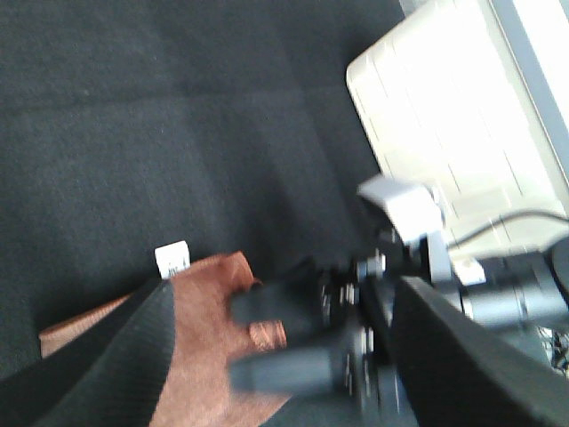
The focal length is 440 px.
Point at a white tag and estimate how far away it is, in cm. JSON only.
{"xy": [172, 260], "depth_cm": 34.6}
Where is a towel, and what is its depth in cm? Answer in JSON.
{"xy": [204, 356], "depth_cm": 33.3}
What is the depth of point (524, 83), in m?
0.416
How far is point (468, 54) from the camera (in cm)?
43.6
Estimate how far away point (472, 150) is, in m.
0.461
